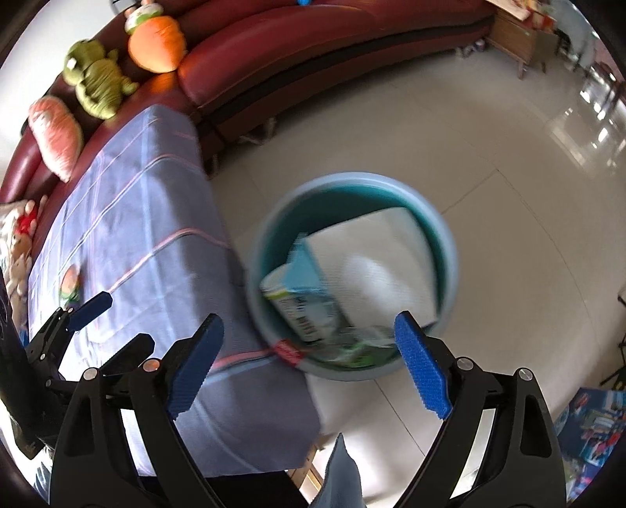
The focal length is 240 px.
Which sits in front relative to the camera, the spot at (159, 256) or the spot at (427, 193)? spot at (159, 256)
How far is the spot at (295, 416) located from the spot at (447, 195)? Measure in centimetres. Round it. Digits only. 76
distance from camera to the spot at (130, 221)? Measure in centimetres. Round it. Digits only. 27
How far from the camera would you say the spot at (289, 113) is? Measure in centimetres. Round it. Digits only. 93
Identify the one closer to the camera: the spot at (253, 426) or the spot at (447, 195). spot at (253, 426)
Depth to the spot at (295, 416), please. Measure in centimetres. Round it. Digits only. 18
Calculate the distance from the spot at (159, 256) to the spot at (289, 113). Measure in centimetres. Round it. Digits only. 94
